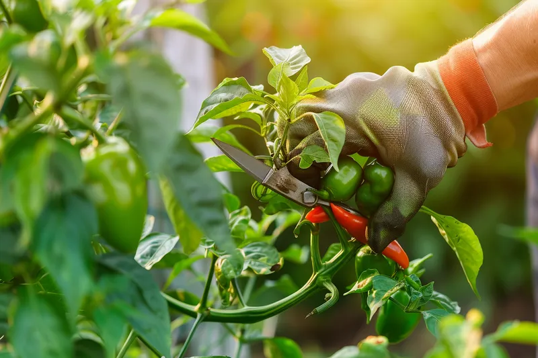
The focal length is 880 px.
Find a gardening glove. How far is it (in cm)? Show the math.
Pixel: (403, 128)
Edges: (304, 181), (485, 82)
Span in the image = √((485 − 304)² + (181 − 82)²) = 206 px
True span ≈ 17.0 cm
Distance = focal length × true span / span in the image = 880 × 17.0 / 206 = 72.6 cm
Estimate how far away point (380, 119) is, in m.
0.709
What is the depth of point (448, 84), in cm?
76.9
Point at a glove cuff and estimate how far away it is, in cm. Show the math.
Pixel: (468, 90)
Edges: (454, 46), (485, 146)
Span in the image = √((485 − 454)² + (146 − 46)²) = 105 px
True span ≈ 9.3 cm
Distance = focal length × true span / span in the image = 880 × 9.3 / 105 = 77.9 cm
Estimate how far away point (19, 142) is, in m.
0.476
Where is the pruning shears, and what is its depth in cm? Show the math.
Pixel: (306, 197)
Edges: (211, 139), (407, 258)
Span in the image = √((407 − 211)² + (258 − 139)²) = 229 px
True span ≈ 17.6 cm
Distance = focal length × true span / span in the image = 880 × 17.6 / 229 = 67.6 cm
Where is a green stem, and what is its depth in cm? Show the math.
Pixel: (272, 307)
Edges: (171, 308), (360, 246)
Span in the image = √((360 − 171)² + (308 − 246)²) = 199 px
True span ≈ 14.5 cm
Distance = focal length × true span / span in the image = 880 × 14.5 / 199 = 64.1 cm
